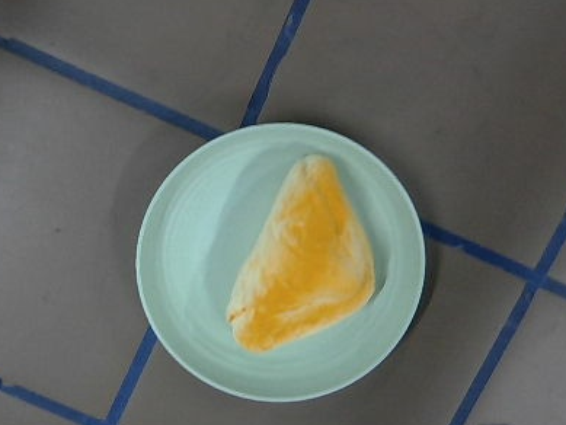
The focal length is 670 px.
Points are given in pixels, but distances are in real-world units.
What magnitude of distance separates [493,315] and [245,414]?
0.649 feet

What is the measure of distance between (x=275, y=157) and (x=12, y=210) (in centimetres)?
19.3

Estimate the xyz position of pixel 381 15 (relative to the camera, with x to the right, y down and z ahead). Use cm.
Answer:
(6.7, -13.5, 46.5)

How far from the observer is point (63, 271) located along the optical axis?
48.0cm

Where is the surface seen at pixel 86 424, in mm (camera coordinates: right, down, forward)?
(-149, 161, 503)

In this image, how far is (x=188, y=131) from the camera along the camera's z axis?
469 mm

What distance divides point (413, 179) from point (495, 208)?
0.063 meters

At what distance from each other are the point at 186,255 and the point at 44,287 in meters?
0.109

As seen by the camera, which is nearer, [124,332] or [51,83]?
[51,83]

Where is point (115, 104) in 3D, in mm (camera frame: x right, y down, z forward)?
(-117, -76, 461)

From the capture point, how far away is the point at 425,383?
516mm

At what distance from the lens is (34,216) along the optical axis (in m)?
0.471

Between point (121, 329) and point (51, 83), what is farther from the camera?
point (121, 329)

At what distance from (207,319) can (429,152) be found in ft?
0.652

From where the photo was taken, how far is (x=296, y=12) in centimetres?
46.0

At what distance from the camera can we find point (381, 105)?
0.476m

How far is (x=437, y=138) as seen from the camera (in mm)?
484

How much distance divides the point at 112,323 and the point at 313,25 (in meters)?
0.258

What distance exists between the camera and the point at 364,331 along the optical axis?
49.5 centimetres

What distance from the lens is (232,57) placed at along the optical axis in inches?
18.19
